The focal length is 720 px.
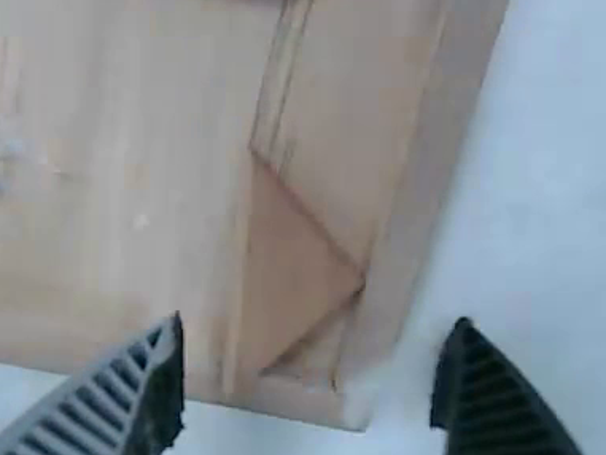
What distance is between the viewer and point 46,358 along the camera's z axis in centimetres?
14.5

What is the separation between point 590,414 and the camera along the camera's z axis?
16.9 cm

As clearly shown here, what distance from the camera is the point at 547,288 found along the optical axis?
15.2 cm

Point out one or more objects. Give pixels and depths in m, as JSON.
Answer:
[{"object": "wooden tray", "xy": [436, 104], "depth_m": 0.130}]

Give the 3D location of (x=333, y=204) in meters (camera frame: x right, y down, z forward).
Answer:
(0.006, -0.004, 0.137)

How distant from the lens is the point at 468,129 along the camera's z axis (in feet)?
0.439

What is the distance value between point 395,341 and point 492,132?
0.046m

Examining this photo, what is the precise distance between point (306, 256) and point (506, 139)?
0.042 m

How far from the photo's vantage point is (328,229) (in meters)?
0.140

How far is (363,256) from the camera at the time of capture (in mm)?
144

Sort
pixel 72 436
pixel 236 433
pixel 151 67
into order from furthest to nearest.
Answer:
1. pixel 236 433
2. pixel 151 67
3. pixel 72 436

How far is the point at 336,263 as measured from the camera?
0.461 feet

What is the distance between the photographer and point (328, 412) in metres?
0.158

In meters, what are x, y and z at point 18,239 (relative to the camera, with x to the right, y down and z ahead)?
(-0.054, 0.002, 0.133)

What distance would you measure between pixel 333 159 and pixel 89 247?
4.9cm

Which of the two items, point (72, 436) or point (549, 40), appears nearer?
point (72, 436)

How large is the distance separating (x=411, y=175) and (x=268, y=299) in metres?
0.035

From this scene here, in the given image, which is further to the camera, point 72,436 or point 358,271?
point 358,271
